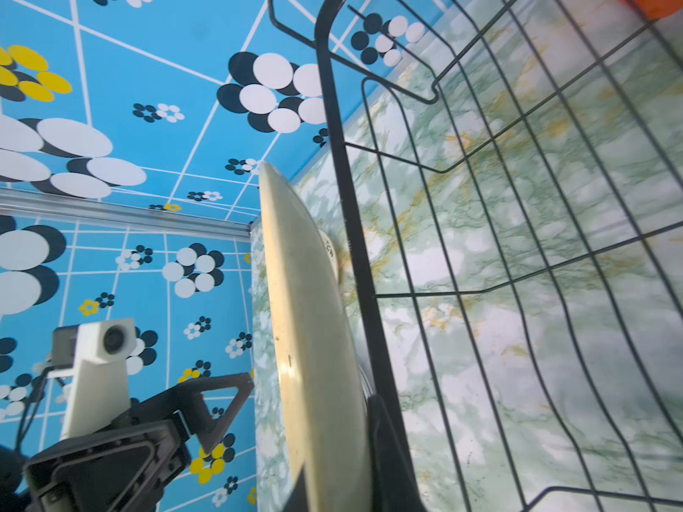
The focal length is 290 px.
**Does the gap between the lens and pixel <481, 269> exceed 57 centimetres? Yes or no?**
no

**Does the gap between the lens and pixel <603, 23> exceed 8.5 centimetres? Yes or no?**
yes

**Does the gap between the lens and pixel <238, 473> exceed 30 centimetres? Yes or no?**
yes

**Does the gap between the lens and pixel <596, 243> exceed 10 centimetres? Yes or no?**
yes

